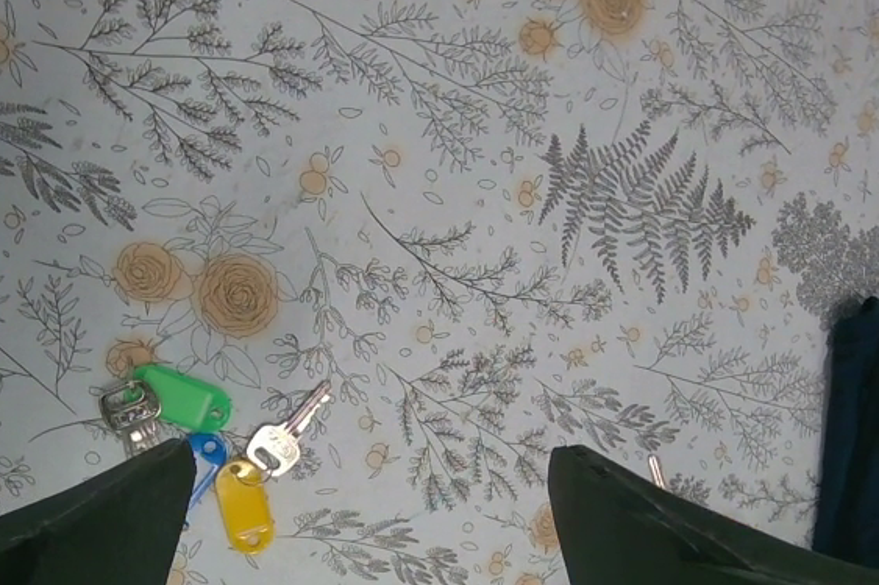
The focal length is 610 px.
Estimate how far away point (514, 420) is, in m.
0.340
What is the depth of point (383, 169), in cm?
30.1
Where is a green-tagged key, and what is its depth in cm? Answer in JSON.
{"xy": [194, 404], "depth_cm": 28.1}
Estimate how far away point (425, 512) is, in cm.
32.8
